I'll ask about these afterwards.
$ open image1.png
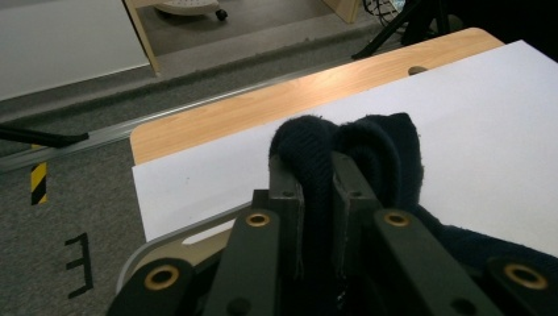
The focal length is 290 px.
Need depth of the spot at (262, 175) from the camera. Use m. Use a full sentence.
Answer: The spot at (262, 175) lies at roughly 0.40 metres from the camera.
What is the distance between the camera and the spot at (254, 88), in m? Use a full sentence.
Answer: The photo places the spot at (254, 88) at a depth of 1.39 metres.
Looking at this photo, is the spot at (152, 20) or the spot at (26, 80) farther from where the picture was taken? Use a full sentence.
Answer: Between the spot at (152, 20) and the spot at (26, 80), the more distant from the lens is the spot at (152, 20).
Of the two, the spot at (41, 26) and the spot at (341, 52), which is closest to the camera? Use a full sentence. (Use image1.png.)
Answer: In the depth comparison of the spot at (41, 26) and the spot at (341, 52), the closer one is the spot at (41, 26).
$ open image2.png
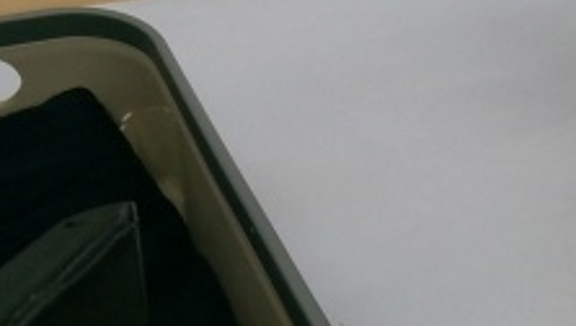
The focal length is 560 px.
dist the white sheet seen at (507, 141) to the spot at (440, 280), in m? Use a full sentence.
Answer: The vector from the white sheet seen at (507, 141) to the spot at (440, 280) has a length of 0.12 metres.
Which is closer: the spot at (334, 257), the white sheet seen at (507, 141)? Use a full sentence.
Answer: Between the spot at (334, 257) and the white sheet seen at (507, 141), the lens is nearest to the spot at (334, 257).
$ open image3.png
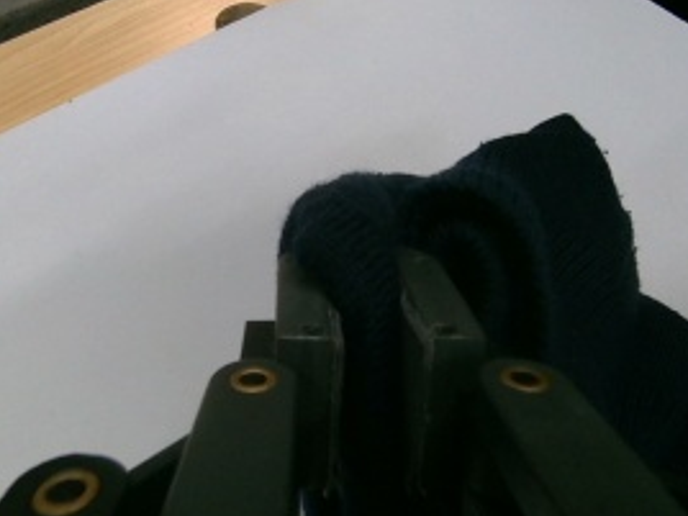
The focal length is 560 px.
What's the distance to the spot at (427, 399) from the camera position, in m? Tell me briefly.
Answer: The depth of the spot at (427, 399) is 0.08 metres.
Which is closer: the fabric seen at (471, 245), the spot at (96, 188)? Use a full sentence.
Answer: In the comparison between the fabric seen at (471, 245) and the spot at (96, 188), the closer to the camera is the fabric seen at (471, 245).
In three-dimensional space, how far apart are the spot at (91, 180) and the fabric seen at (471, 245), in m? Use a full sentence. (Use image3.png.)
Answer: Measured point to point, the spot at (91, 180) and the fabric seen at (471, 245) are 0.24 metres apart.
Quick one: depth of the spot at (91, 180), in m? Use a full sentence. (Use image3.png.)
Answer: Measured from the camera, the spot at (91, 180) is 0.29 metres away.
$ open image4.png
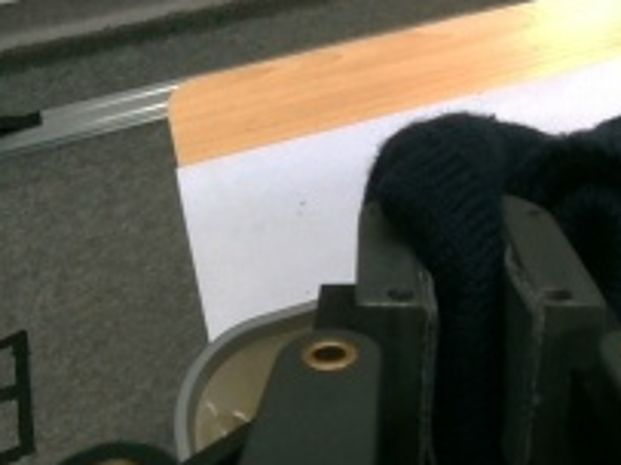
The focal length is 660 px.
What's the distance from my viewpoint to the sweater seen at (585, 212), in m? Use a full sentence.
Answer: The camera sees the sweater seen at (585, 212) at a depth of 0.12 metres.
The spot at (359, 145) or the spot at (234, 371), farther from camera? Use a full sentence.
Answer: Out of the spot at (359, 145) and the spot at (234, 371), the one further from the camera is the spot at (359, 145).
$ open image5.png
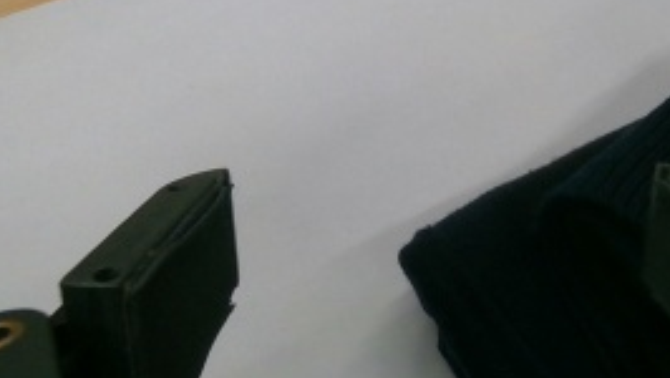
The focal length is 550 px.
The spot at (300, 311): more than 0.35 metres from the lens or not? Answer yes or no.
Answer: no
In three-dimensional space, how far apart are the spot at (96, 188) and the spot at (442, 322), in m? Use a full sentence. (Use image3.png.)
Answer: The distance separating the spot at (96, 188) and the spot at (442, 322) is roughly 0.26 metres.
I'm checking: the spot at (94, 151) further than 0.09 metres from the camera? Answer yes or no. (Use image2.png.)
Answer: yes
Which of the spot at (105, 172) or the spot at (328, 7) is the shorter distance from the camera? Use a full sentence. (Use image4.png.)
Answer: Comparing the spot at (105, 172) with the spot at (328, 7), the nearer to the camera is the spot at (105, 172).
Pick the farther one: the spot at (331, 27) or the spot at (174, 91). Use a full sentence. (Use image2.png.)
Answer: Out of the spot at (331, 27) and the spot at (174, 91), the one further from the camera is the spot at (331, 27).
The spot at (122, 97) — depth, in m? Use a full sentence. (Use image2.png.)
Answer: From where the picture was taken, the spot at (122, 97) is about 0.26 metres away.
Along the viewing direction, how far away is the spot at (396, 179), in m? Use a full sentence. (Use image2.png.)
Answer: Seen from the camera, the spot at (396, 179) lies at a depth of 0.30 metres.
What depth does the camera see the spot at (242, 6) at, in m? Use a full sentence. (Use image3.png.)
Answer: From where the picture was taken, the spot at (242, 6) is about 0.41 metres away.
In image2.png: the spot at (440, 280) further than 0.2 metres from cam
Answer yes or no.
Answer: yes
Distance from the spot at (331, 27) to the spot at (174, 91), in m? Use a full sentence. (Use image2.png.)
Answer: As the crow flies, the spot at (174, 91) to the spot at (331, 27) is 0.22 metres.
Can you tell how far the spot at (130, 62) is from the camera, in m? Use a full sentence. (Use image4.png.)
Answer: The z-distance from the camera to the spot at (130, 62) is 1.37 metres.
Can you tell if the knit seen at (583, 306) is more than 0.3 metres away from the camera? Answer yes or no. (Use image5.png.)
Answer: no
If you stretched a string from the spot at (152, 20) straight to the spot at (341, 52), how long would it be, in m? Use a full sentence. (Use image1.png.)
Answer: In the real scene, the spot at (152, 20) and the spot at (341, 52) are separated by 1.12 metres, point to point.
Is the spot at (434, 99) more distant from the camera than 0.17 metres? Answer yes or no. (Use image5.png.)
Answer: yes
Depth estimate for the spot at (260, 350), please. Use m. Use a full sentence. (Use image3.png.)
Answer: From where the picture was taken, the spot at (260, 350) is about 0.09 metres away.
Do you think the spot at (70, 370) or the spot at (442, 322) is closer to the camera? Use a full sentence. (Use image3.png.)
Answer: Depth-wise, of the spot at (70, 370) and the spot at (442, 322), the nearer is the spot at (442, 322).
